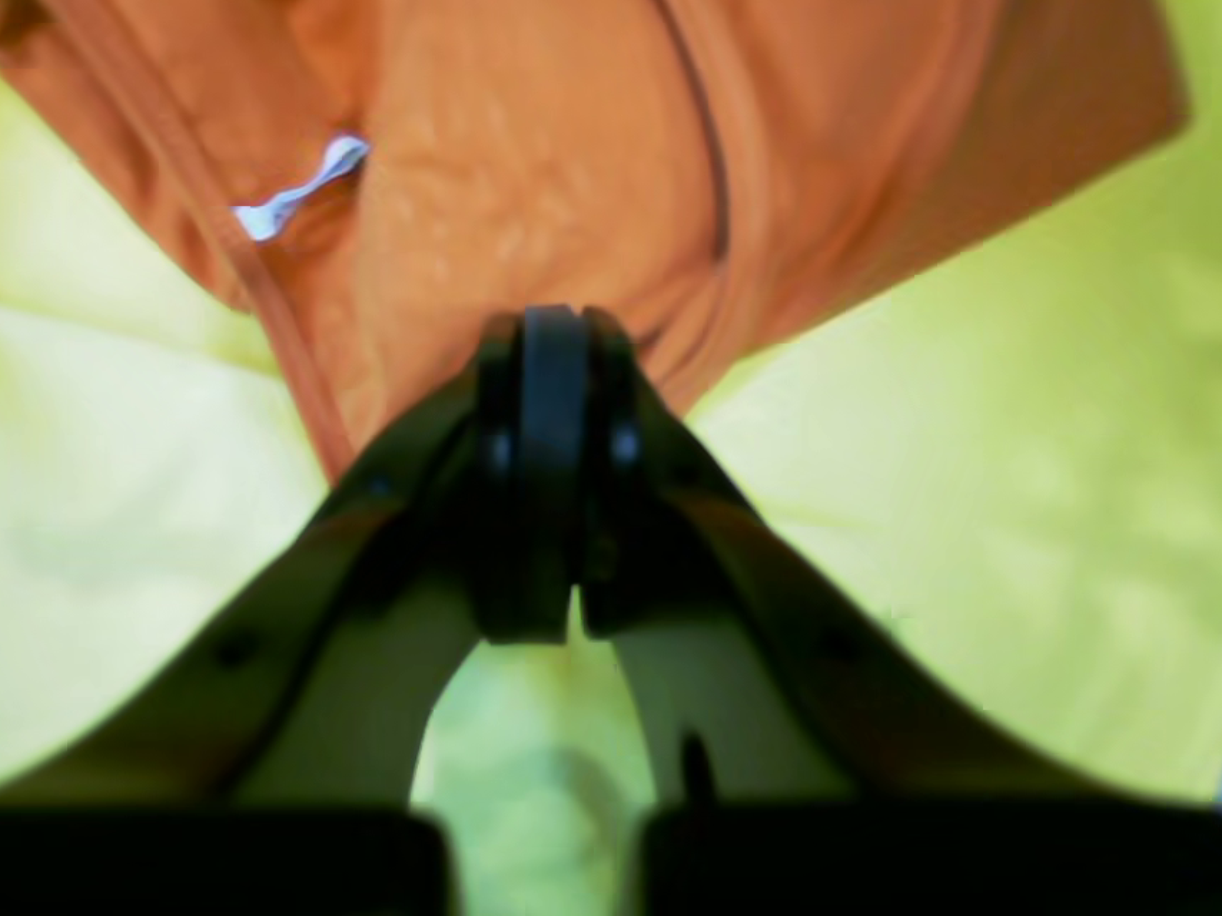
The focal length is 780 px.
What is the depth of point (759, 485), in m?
0.204
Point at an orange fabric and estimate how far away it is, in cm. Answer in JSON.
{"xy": [706, 95], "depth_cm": 19.3}
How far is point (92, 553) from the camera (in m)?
0.201
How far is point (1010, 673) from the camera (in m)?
0.208
